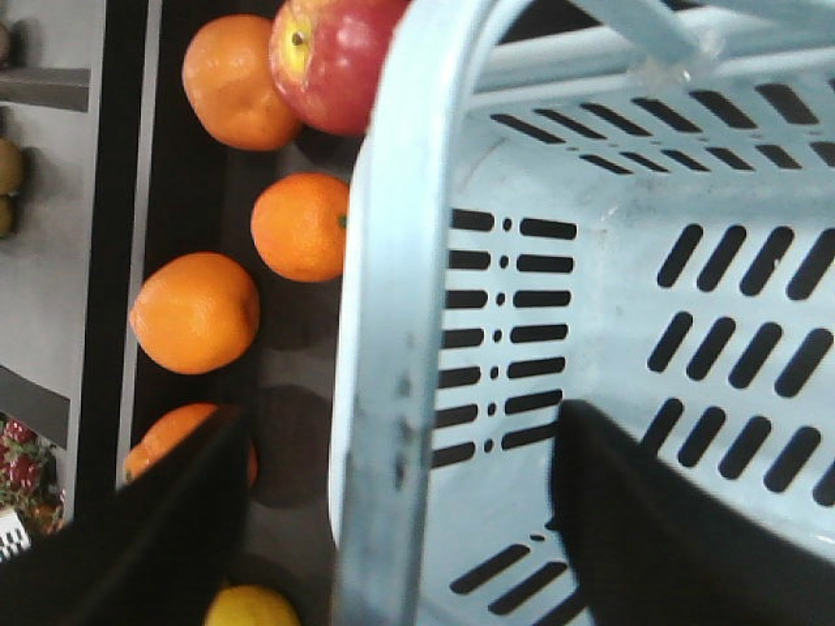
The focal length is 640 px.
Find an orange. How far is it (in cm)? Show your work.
Location: (196, 312)
Edges: (139, 342), (253, 285)
Apparent size = sqrt((253 - 139)**2 + (342 - 285)**2) = 127 px
True size ~ 9.2 cm
Depth = focal length * true size / apparent size = 640 * 9.2 / 127 = 46.4 cm
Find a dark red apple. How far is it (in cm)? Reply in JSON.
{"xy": [329, 44], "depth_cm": 34.7}
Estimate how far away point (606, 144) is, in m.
0.24
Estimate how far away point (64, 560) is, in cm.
7.1
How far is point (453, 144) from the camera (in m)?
0.08
